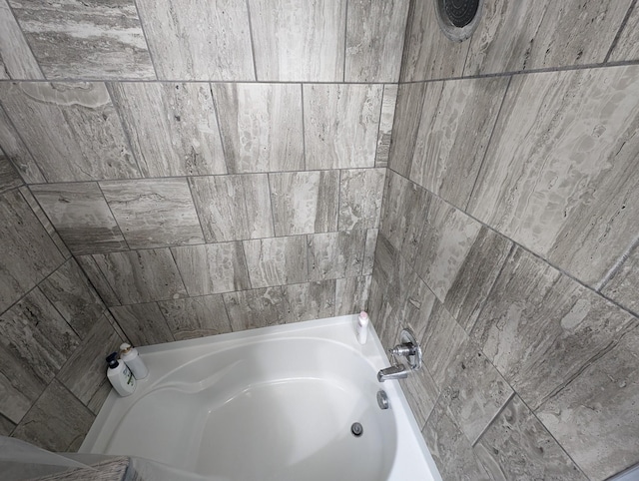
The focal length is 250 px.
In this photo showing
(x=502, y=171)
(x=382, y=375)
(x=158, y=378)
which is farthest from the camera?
(x=158, y=378)

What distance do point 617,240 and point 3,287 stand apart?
1.36 m

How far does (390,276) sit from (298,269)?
43cm

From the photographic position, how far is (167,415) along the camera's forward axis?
3.74ft

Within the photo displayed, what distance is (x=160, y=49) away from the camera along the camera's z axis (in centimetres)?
73

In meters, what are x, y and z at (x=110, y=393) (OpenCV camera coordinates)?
(-0.90, 0.66, 1.06)

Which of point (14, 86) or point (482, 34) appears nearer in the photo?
point (482, 34)

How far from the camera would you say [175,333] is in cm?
123

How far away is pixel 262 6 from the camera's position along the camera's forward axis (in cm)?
73

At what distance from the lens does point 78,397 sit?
2.98ft

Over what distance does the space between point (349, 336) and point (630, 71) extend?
4.26 ft

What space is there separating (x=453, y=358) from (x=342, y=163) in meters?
0.77

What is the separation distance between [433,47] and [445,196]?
16.5 inches

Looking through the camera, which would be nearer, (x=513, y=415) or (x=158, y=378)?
(x=513, y=415)

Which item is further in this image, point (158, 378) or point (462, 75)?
point (158, 378)

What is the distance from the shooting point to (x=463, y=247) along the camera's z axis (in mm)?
634

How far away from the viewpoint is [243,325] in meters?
1.30

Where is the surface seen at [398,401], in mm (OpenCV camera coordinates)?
(331, 673, 1031)

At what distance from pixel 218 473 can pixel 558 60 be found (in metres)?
1.77

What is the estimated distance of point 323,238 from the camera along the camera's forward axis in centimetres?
113

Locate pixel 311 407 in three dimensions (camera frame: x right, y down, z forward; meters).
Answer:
(-0.05, 0.92, 1.36)

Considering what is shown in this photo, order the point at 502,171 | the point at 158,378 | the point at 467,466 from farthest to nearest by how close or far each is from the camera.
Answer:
the point at 158,378 → the point at 467,466 → the point at 502,171

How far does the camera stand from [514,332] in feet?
1.67
